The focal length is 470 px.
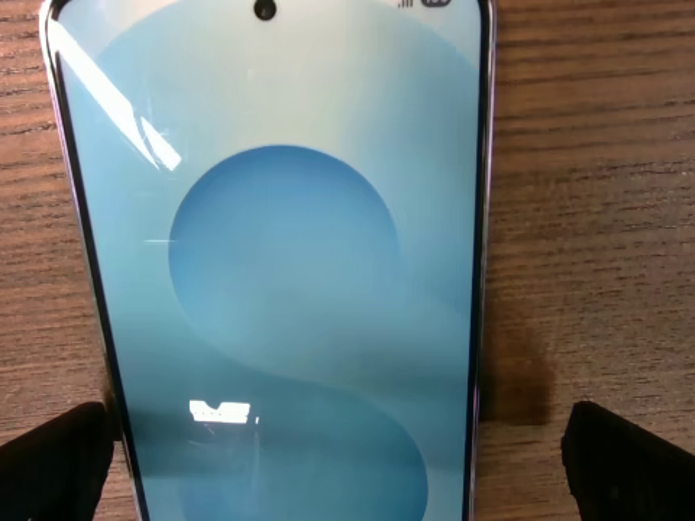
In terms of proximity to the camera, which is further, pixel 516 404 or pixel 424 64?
pixel 516 404

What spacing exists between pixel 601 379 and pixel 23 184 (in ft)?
0.402

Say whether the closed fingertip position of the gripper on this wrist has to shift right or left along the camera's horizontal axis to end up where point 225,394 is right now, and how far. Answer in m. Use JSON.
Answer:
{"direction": "left", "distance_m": 0.022}

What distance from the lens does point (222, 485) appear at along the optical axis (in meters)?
0.099

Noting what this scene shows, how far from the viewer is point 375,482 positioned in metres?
0.101

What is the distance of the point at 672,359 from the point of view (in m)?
0.100

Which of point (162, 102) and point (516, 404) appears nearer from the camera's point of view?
point (162, 102)

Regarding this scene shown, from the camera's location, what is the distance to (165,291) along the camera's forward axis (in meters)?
0.088

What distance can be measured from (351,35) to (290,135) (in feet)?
0.062

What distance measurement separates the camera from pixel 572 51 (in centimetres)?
8.3

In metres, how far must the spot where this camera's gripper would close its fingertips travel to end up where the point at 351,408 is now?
0.005

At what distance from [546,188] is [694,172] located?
2.9cm

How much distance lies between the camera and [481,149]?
0.085 meters

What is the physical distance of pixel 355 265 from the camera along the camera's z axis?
88 mm

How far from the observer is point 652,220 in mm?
92

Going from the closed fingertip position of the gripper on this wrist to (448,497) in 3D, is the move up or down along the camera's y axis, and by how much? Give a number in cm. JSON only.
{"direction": "down", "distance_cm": 1.8}

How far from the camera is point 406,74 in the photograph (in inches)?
3.11

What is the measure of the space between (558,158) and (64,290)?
9.8 cm

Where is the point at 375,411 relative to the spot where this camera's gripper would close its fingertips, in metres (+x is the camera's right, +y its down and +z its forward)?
(0.008, -0.003, 0.001)

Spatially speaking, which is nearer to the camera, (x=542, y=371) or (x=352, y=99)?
(x=352, y=99)

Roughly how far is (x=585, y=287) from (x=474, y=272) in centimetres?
2.5

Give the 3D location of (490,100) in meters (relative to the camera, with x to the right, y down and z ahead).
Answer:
(0.025, -0.028, 0.083)

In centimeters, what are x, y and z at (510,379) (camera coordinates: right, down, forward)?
(3.5, 2.5, 10.0)

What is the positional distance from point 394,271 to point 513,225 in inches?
0.98

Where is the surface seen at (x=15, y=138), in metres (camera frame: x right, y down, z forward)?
(-0.060, -0.022, 0.083)
